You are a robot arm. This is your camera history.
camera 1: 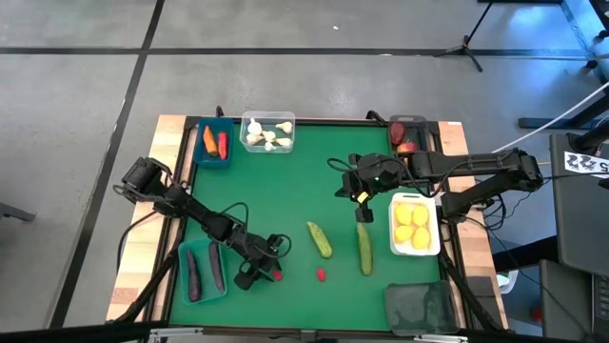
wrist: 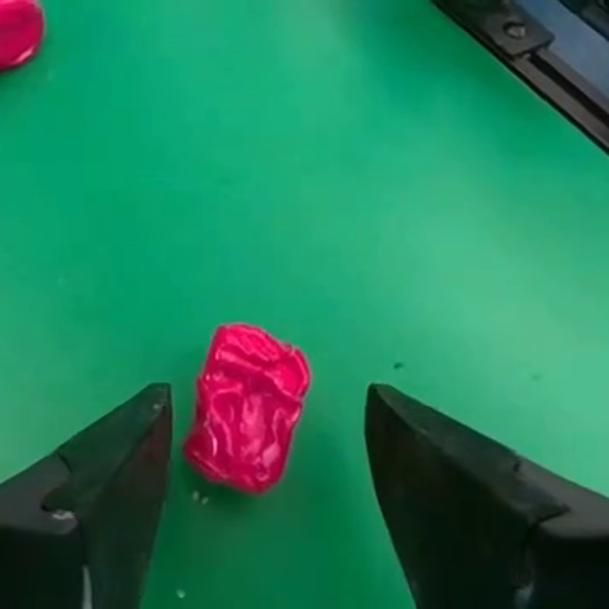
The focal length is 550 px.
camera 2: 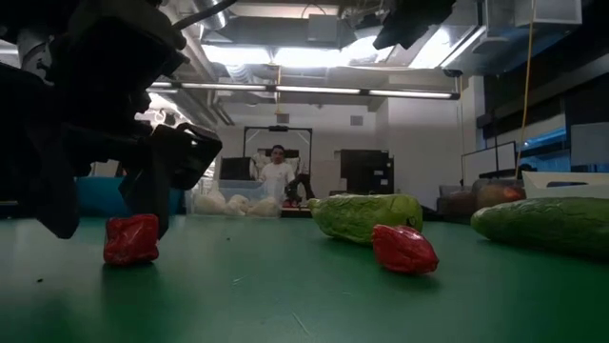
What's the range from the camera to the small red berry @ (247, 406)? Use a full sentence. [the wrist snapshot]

Relative to the camera, the small red berry @ (247, 406) sits at a depth of 10.5 cm.

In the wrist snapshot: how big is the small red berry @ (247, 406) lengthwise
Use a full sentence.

In the real world, the longest dimension of the small red berry @ (247, 406) is about 3.0 cm.

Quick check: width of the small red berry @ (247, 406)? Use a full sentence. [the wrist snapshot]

The estimated width of the small red berry @ (247, 406) is 2.0 cm.

